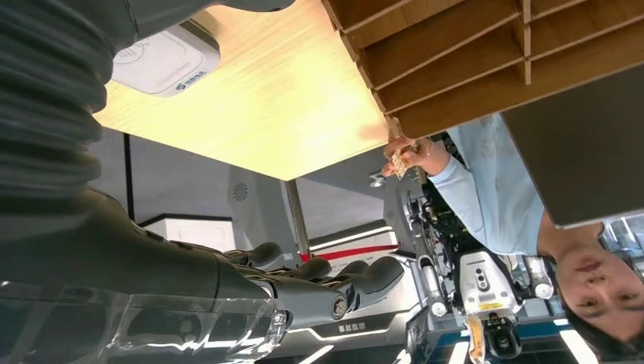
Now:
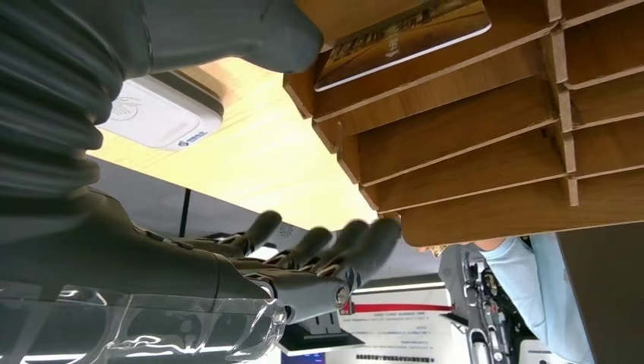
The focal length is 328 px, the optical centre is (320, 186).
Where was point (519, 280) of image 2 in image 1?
[461, 196]
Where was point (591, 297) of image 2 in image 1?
[535, 160]
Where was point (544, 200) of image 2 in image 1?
[506, 85]
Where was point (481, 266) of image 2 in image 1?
[422, 201]
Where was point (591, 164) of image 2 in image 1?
[539, 48]
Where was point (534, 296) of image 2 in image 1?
[473, 208]
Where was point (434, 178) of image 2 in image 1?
[427, 78]
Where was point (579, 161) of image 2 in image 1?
[532, 46]
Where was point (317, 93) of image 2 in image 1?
[340, 9]
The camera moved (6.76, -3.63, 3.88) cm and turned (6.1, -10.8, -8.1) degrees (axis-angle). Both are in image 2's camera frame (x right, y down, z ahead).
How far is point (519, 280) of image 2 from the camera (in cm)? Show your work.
Same point in image 1: (461, 196)
Lens distortion: small
Without the rotation = (461, 196) rotated by (-6.1, 10.8, 8.1) degrees = (538, 261)
Shift in x = 538 - 519 = 19 px
Pixels from centre = 538 - 320 = 218 px
Depth = (focal length * move right - pixels from centre * move ahead) / shift = (328 * 6.76 - 218 * 3.88) / 19 = (2217.28 - 845.84) / 19 = 1371.44 / 19 = 72.2 cm
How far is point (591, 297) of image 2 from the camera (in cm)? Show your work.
Same point in image 1: (535, 160)
Lens distortion: small
Without the rotation = (535, 160) rotated by (-6.1, 10.8, 8.1) degrees = (637, 234)
Shift in y = 234 - 297 = -63 px
Pixels from centre = 234 - 186 = 48 px
Depth = (focal length * move down - pixels from centre * move ahead) / shift = (328 * (-3.63) - 48 * 3.88) / (-63) = (-1190.64 - 186.24) / (-63) = -1376.88 / (-63) = 21.9 cm
